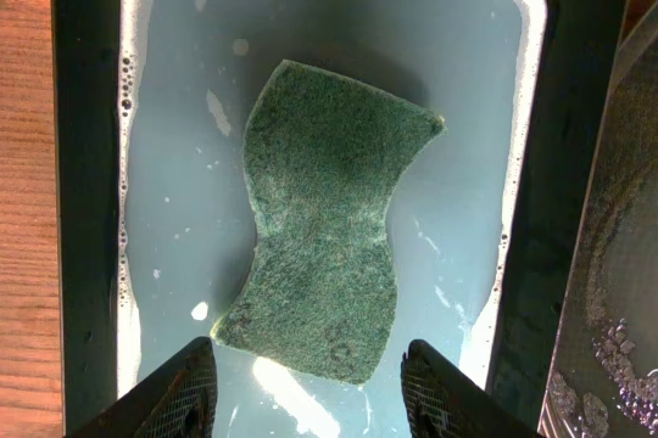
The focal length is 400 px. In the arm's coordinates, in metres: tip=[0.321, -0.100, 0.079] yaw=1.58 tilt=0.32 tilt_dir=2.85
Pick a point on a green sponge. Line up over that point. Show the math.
Green sponge: at (338, 135)
Spot straight below the gripper: (293, 282)
Error right in the picture ≈ 0.017 m
Error up in the picture ≈ 0.056 m
Picture right, in the arm's axes = (cos(yaw), sin(yaw)) = (cos(1.58), sin(1.58)) = (-0.009, 1.000)
Picture up, in the arm's axes = (-sin(yaw), cos(yaw)) = (-1.000, -0.009)
Move = error right * picture right + error up * picture up = 0.017 * (-0.009, 1.000) + 0.056 * (-1.000, -0.009) = (-0.056, 0.016) m
Target = tip + move = (0.321, -0.100) + (-0.056, 0.016) = (0.265, -0.084) m
Length of the move = sqrt((-0.056)^2 + 0.016^2) = 0.058 m
Lined up already (within 0.02 m)? 0.058 >= 0.02, so no
